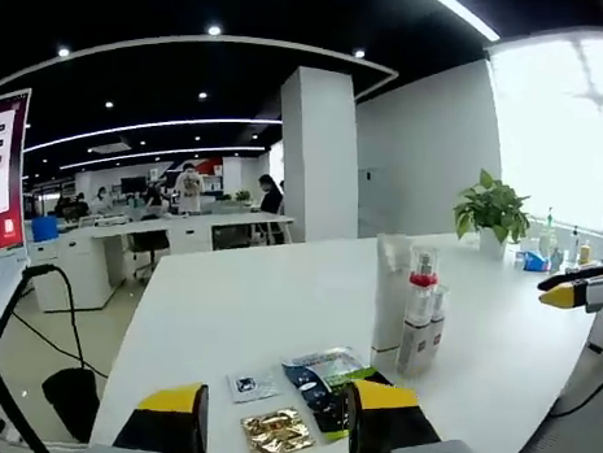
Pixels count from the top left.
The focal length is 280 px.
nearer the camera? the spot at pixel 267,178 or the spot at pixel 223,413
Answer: the spot at pixel 223,413
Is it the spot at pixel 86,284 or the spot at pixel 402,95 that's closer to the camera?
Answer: the spot at pixel 86,284
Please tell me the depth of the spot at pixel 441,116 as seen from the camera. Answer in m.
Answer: 2.56 m
